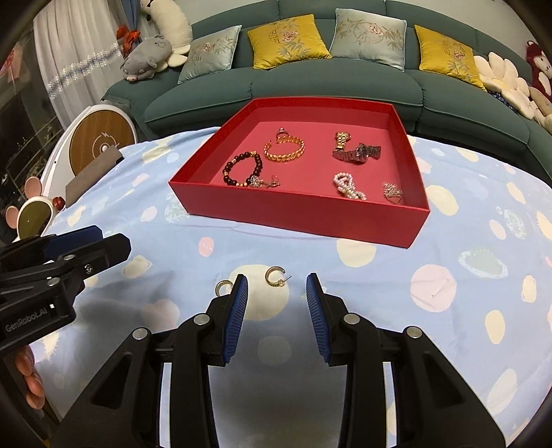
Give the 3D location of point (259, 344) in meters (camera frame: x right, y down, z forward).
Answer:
(-0.012, 0.086, 0.133)

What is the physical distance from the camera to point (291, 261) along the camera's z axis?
0.569 ft

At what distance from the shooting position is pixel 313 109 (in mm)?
312

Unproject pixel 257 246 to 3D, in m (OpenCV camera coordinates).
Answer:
(-0.017, 0.021, 0.188)

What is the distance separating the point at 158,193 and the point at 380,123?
0.359m

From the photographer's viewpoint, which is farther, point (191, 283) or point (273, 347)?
point (191, 283)

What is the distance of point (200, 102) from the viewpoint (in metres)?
0.820

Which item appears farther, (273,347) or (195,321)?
(273,347)

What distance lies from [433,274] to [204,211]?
229mm

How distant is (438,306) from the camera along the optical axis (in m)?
0.122

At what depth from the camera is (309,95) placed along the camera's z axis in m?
0.690

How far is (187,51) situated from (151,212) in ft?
4.959

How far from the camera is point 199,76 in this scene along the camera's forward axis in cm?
101.1

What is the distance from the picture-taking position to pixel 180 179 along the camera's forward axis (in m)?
0.209

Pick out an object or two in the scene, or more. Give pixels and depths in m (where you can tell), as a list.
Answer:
- dark beaded bracelet (242, 169)
- shallow red tray (297, 210): 0.168 m
- pearl strand (348, 188)
- small ring (281, 131)
- watch (357, 152): 0.232 m
- gold bangle (285, 151)

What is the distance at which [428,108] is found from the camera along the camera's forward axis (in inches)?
22.08

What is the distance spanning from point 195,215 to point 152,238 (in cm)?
6.1
